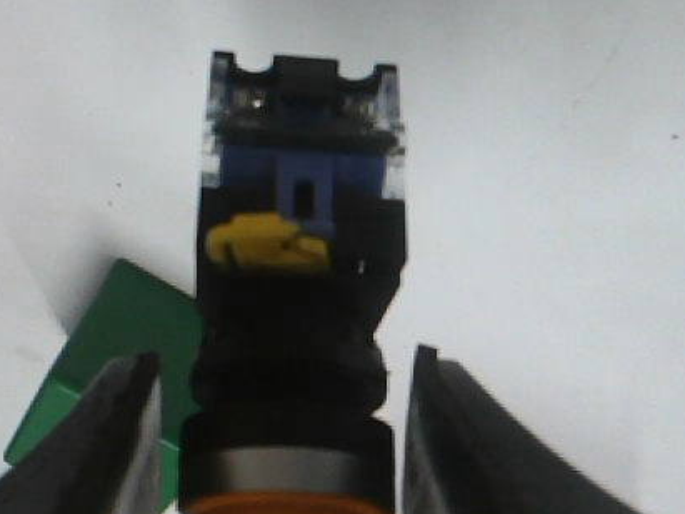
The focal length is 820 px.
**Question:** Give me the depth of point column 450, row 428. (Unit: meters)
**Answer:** 0.10 m

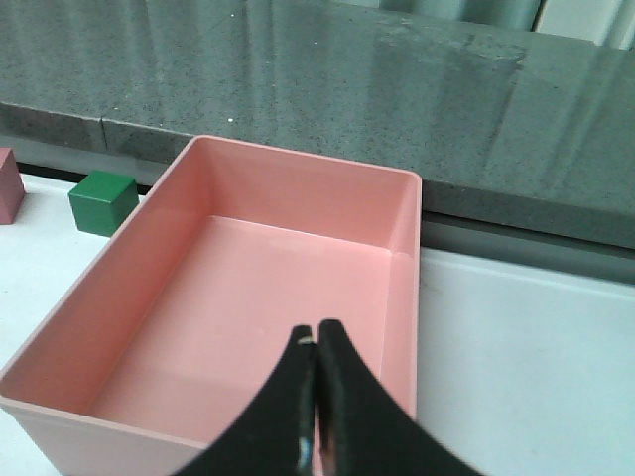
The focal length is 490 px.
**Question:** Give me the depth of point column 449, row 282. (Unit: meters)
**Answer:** 0.53 m

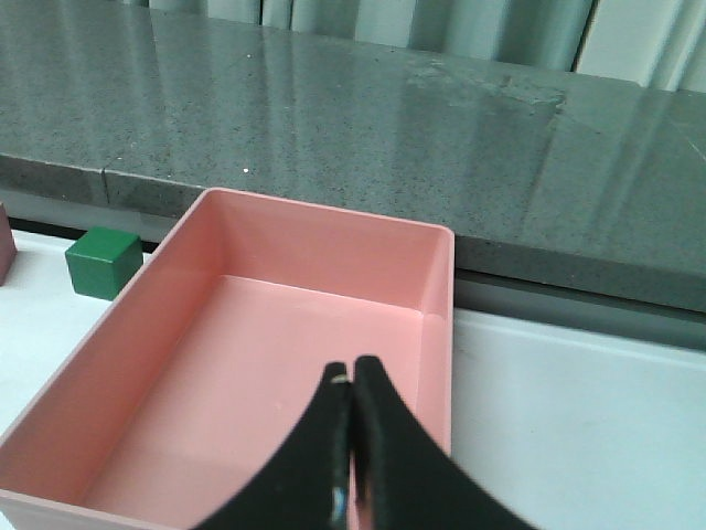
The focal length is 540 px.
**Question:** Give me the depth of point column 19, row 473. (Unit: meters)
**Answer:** 0.30 m

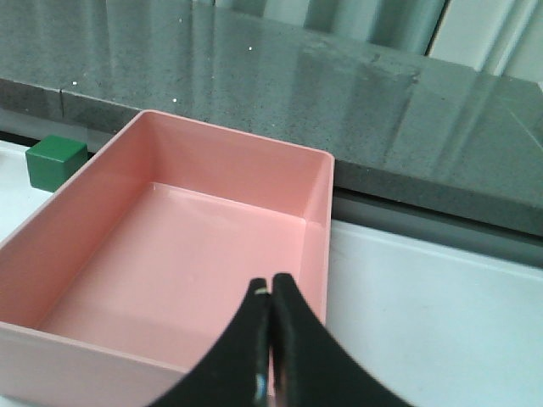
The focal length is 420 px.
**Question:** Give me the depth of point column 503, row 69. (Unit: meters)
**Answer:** 1.03 m

